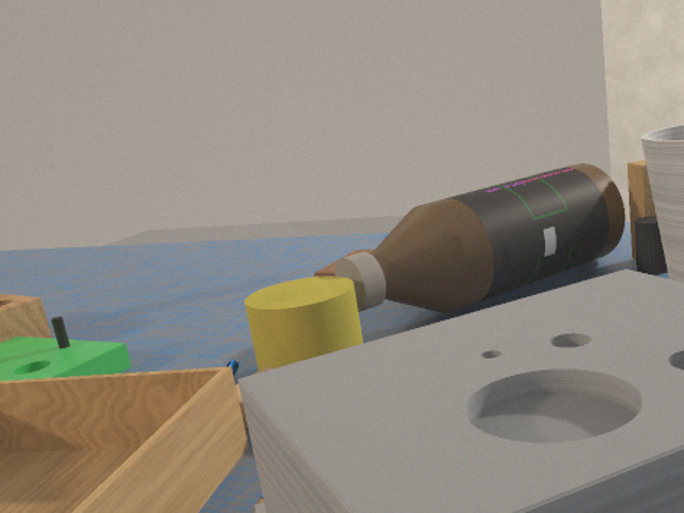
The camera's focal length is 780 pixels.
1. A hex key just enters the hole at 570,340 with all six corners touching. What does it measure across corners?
Approximately 1.0 centimeters
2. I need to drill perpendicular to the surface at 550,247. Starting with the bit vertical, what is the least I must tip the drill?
Approximately 80°
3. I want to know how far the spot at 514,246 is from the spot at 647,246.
Approximately 8.5 centimeters
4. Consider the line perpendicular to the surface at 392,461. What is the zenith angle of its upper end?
Approximately 0°
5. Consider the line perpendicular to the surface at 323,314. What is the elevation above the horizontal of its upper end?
Approximately 0°
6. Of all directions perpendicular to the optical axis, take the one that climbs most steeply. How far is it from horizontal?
Approximately 78°
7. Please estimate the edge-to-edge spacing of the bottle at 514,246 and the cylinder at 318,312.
Approximately 0.7 centimeters
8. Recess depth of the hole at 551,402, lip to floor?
Approximately 0.6 centimeters
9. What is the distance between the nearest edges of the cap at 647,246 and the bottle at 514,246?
Approximately 1.4 centimeters
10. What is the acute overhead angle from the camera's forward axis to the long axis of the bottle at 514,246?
Approximately 60°
